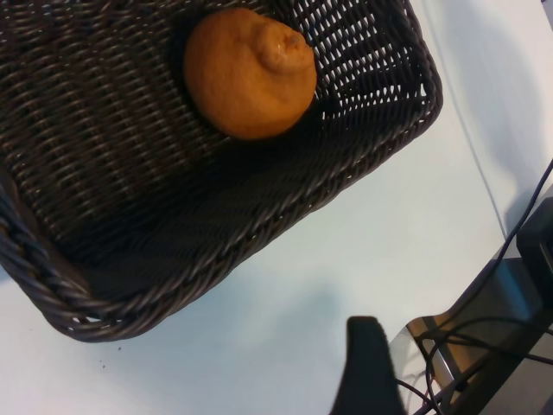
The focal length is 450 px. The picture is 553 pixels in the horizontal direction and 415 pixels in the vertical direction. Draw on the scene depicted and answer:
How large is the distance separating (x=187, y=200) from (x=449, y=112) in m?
0.22

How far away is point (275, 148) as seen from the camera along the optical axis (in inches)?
9.13

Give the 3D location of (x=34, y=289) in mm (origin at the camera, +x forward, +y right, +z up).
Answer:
(128, -70, -26)

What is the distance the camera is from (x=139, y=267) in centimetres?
16.6

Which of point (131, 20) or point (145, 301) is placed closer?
point (145, 301)

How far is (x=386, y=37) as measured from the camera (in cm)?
20.8

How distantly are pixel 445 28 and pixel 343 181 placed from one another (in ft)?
0.73

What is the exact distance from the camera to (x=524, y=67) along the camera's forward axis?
0.41m

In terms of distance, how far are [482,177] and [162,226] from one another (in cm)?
26.1

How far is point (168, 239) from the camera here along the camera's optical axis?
0.18 m

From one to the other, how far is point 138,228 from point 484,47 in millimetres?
318

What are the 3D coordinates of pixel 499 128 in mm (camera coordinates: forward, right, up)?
(370, 179, 56)

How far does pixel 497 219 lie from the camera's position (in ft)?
1.17

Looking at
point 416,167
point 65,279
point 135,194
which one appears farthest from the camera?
point 416,167

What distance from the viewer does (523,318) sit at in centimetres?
35.2

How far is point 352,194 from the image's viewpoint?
0.27 m

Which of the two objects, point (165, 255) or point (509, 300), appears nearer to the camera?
point (165, 255)

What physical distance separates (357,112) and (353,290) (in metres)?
0.11

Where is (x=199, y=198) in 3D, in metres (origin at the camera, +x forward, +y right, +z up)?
(0.207, -0.038, -0.001)

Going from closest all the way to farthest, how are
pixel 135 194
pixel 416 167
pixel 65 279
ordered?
pixel 65 279 < pixel 135 194 < pixel 416 167

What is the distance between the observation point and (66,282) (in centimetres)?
13.2

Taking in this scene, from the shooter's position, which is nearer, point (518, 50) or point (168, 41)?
point (168, 41)

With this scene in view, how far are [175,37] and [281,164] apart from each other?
0.08m
